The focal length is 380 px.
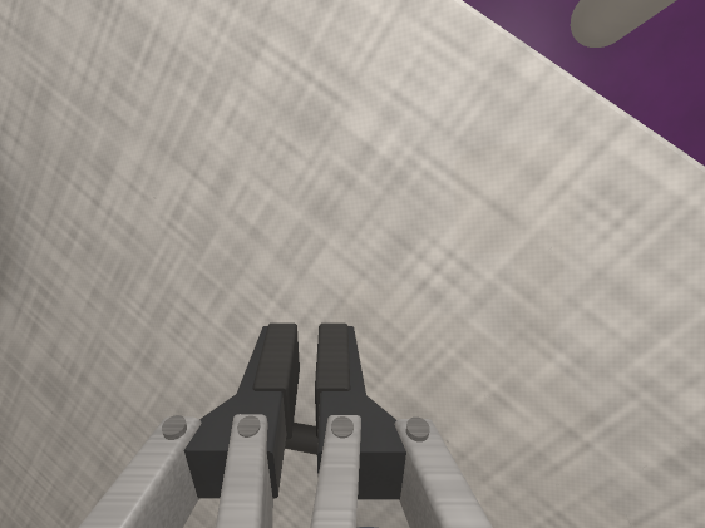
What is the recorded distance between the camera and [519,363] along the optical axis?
0.17m

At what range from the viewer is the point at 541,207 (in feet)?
0.49

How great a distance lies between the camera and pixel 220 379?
0.706 feet

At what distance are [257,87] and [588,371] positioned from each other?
186 millimetres

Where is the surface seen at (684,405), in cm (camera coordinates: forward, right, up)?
(15.8, 12.9, -5.5)

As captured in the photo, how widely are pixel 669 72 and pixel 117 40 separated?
780 millimetres

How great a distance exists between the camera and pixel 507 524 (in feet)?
0.63

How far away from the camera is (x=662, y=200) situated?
139 millimetres

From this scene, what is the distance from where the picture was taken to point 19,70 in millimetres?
193

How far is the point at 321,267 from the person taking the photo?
180mm

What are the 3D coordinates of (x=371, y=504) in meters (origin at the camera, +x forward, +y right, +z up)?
(0.211, 0.010, -0.129)

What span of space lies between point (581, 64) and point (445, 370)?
0.68 m

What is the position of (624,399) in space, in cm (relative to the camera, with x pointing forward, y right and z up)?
(16.3, 11.0, -5.4)

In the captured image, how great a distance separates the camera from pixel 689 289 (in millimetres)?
145

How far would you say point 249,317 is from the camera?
0.652ft

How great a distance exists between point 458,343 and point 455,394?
0.085 ft
